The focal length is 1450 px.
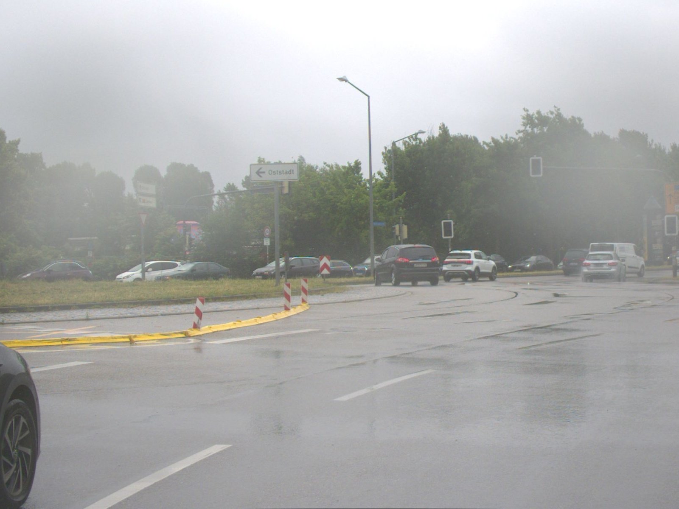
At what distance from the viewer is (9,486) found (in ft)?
25.1

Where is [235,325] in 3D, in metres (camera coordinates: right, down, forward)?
(-1.62, 1.10, 22.61)

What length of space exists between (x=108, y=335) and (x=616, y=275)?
156 ft

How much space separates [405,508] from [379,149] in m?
28.9

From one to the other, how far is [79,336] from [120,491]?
13.2 metres

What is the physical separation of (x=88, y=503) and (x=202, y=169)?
28.8m

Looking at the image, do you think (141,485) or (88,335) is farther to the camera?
(88,335)

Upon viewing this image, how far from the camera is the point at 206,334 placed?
21558 mm

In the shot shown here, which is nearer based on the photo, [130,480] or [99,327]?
[130,480]

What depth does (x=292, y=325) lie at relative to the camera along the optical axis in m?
23.7

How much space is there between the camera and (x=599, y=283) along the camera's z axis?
218 feet

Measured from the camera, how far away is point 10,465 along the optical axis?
783cm

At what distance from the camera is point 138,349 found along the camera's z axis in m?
19.0

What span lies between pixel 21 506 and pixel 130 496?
678mm

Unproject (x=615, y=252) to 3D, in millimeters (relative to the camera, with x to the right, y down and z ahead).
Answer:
(12696, -106, 66529)

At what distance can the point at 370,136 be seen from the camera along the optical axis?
121ft

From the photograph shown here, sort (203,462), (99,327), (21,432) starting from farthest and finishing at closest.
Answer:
1. (99,327)
2. (203,462)
3. (21,432)

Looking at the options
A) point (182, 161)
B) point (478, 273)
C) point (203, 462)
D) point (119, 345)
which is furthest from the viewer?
point (478, 273)

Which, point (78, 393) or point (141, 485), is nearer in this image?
point (141, 485)

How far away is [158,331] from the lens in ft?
74.0

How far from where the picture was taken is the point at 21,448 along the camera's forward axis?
7.85 m

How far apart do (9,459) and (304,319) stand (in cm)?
1872

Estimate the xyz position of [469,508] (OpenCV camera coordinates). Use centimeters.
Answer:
(72, 141, 810)
